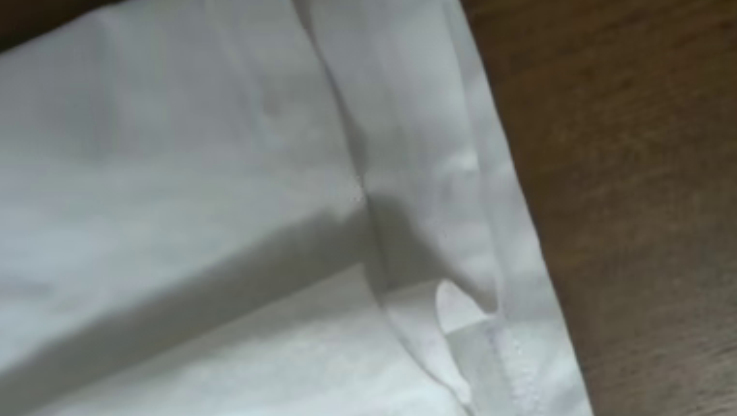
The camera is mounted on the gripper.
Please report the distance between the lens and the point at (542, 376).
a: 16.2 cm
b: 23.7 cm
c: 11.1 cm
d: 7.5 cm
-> a
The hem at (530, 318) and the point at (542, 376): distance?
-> 1.7 cm
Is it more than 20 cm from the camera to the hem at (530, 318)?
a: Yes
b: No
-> b
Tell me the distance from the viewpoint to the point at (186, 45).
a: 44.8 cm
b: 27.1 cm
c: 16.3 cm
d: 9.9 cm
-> c
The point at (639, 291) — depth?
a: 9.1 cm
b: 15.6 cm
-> b
